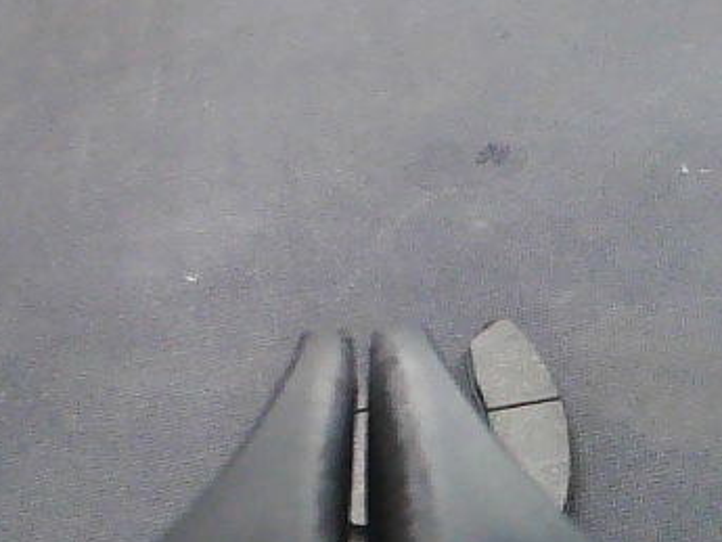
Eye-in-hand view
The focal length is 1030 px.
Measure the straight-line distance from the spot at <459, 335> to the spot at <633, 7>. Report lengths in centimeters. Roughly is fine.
31 cm
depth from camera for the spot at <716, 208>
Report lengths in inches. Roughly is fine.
21 in
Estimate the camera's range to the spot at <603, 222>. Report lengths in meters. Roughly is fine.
0.54 m
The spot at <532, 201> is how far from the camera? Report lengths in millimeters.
558 mm
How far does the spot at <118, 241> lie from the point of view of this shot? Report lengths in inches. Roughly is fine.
23 in
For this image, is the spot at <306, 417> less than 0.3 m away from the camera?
yes
